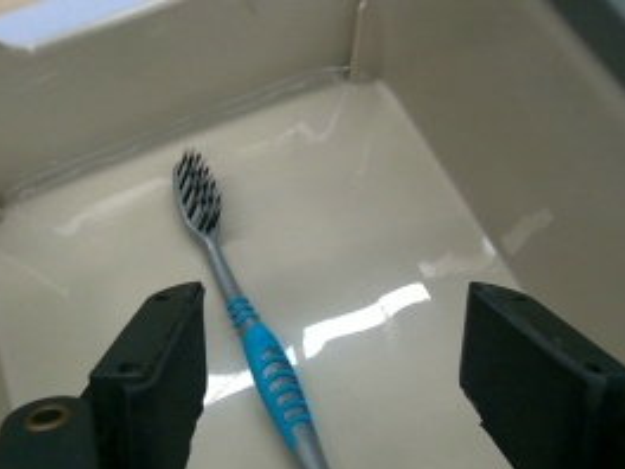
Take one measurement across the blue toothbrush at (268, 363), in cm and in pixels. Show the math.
True size ≈ 1.2 cm
Opposite edges: (251, 371), (286, 357)
Apparent size = √((286 - 251)² + (371 - 357)²) = 38 px
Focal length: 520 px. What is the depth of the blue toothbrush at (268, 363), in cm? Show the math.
Depth = focal length × true size / apparent size = 520 × 1.2 / 38 = 16.4 cm
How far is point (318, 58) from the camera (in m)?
0.202
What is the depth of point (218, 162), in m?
0.199
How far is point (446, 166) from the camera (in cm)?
19.2
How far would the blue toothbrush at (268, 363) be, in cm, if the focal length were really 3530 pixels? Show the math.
Depth = focal length × true size / apparent size = 3530 × 1.2 / 38 = 111.5 cm
